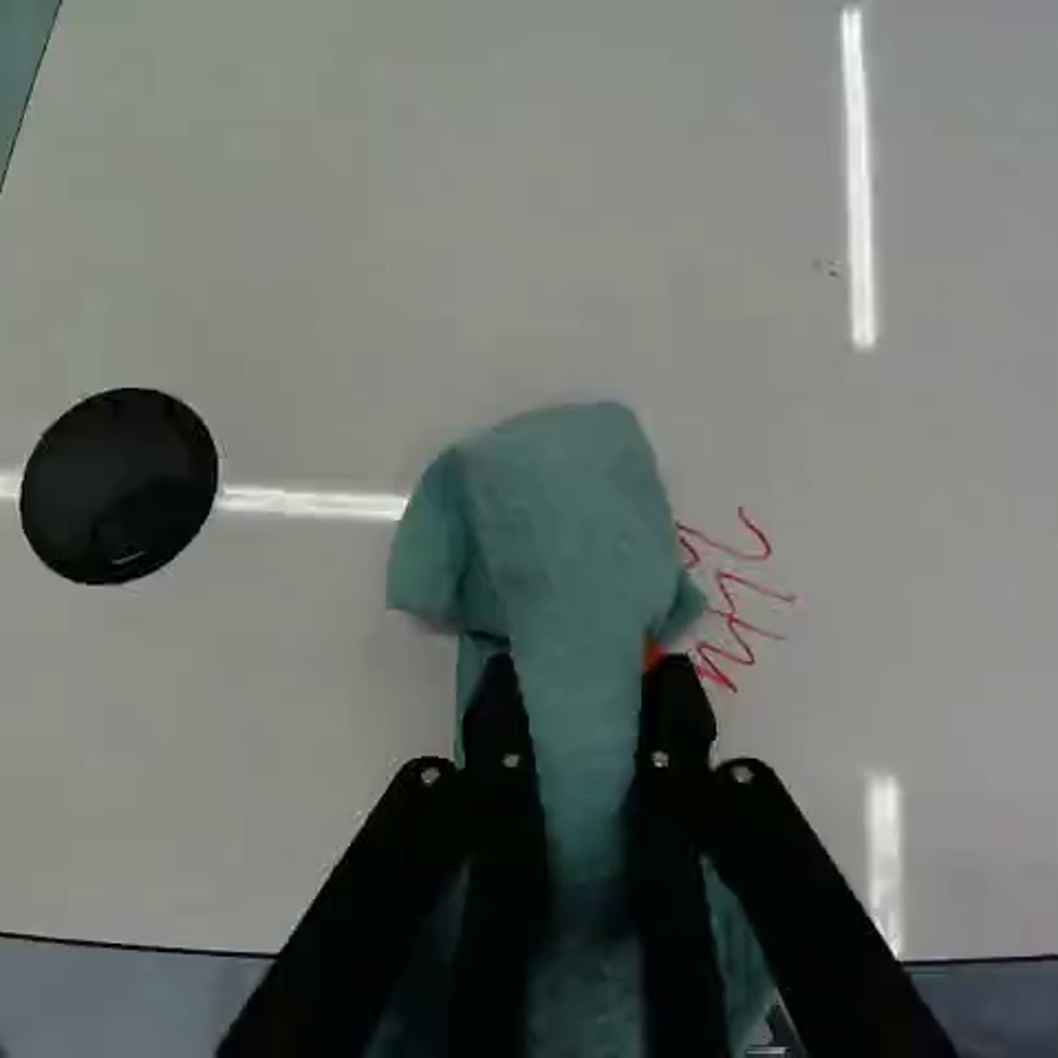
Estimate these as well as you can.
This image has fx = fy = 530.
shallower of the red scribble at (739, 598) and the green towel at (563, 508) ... the green towel
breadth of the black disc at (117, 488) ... 8.1 cm
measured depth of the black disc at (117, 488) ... 20.8 cm
